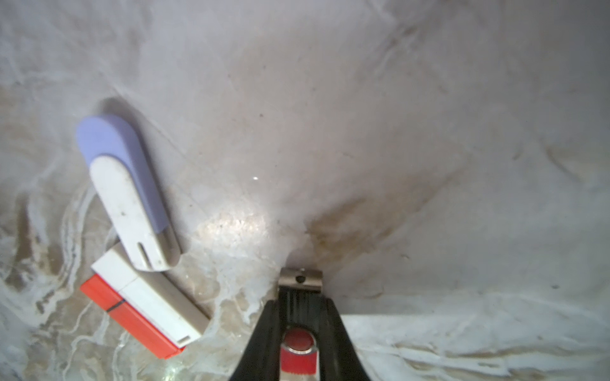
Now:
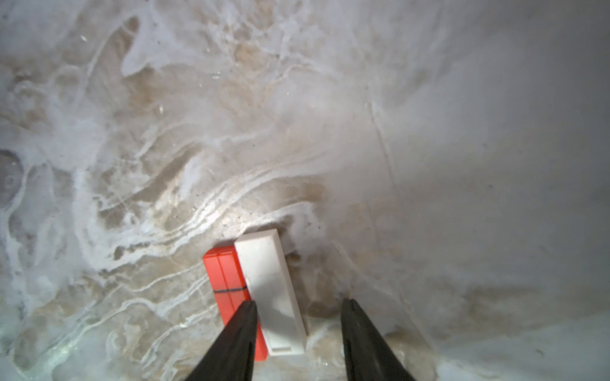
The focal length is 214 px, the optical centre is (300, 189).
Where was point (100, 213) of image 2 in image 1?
[6, 282]
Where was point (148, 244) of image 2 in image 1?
[52, 291]
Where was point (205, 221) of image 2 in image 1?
[75, 255]
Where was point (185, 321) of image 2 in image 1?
[120, 341]
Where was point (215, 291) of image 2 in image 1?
[107, 311]
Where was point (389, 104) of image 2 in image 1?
[129, 79]
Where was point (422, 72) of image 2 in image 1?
[132, 31]
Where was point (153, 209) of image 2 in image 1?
[35, 261]
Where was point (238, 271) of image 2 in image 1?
[109, 288]
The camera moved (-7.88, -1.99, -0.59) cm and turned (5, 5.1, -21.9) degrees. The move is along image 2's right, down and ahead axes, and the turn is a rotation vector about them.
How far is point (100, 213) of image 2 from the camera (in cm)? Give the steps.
In image 1: (6, 282)
Lens distortion: small
Corrected for the turn = (6, 282) rotated by (-5, -5.1, 21.9) degrees = (-85, 177)
Shift in x = -85 - 100 = -185 px
Pixels from centre = -85 - 300 = -385 px
Depth = (focal length * move right - pixels from centre * move ahead) / shift = (214 * (-7.88) - (-385) * (-0.59)) / (-185) = (-1686.32 - 227.15) / (-185) = -1913.47 / (-185) = 10.3 cm
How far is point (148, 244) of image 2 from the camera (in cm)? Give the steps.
In image 1: (52, 291)
Lens distortion: small
Corrected for the turn = (52, 291) rotated by (-5, -5.1, 21.9) degrees = (-35, 207)
Shift in x = -35 - 148 = -183 px
Pixels from centre = -35 - 300 = -335 px
Depth = (focal length * move right - pixels from centre * move ahead) / shift = (214 * (-7.88) - (-335) * (-0.59)) / (-183) = (-1686.32 - 197.65) / (-183) = -1883.97 / (-183) = 10.3 cm
